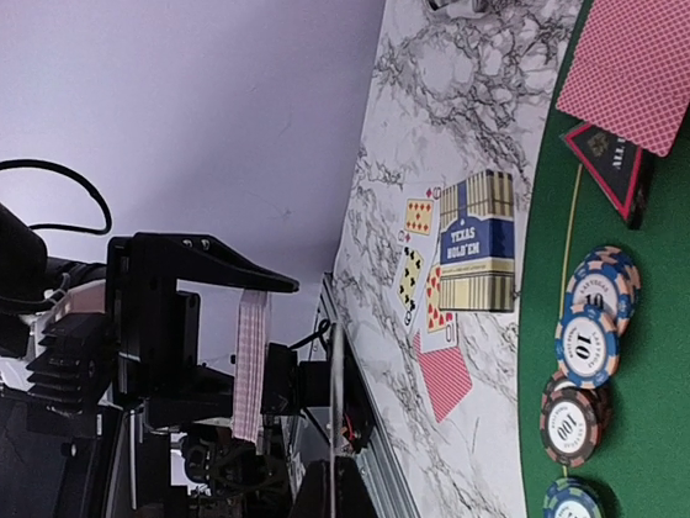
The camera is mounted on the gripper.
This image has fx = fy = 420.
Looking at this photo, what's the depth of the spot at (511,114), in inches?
10.3 inches.
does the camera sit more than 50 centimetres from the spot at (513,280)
No.
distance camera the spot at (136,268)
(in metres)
0.204 metres.
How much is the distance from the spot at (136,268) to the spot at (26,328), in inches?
4.9 inches.
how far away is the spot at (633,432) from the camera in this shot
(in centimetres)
15.0 centimetres.
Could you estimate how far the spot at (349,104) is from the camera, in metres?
0.590 metres.
